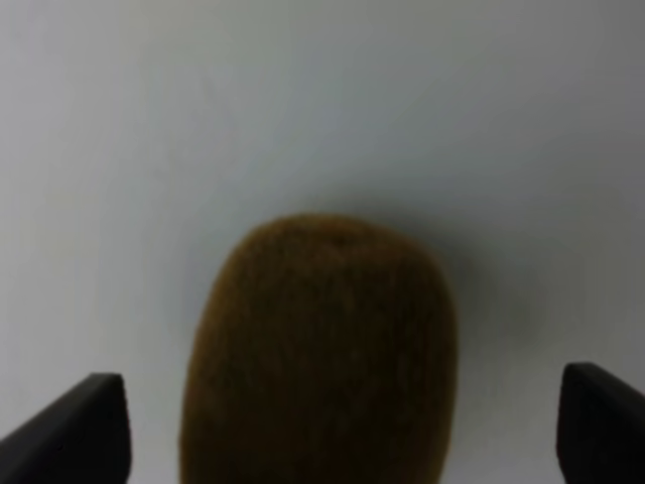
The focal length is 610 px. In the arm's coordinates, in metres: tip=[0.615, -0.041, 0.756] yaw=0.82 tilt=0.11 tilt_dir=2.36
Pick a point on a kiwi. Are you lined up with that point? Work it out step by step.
Kiwi: at (320, 353)
Where the gripper would land: (344, 401)
Gap right in the picture ≈ -0.005 m
Gap up in the picture ≈ 0.010 m
Picture right, in the arm's axes = (cos(yaw), sin(yaw)) = (cos(0.82), sin(0.82)) = (0.682, 0.731)
Picture up, in the arm's axes = (-sin(yaw), cos(yaw)) = (-0.731, 0.682)
Move = gap right × picture right + gap up × picture up = -0.005 × (0.682, 0.731) + 0.010 × (-0.731, 0.682) = (-0.011, 0.003) m
Target = tip + move = (0.615, -0.041) + (-0.011, 0.003) = (0.604, -0.038) m
Length of the move = √((-0.011)² + 0.003²) = 0.011 m
Lined up (within 0.02 m)? 0.011 < 0.02, so yes
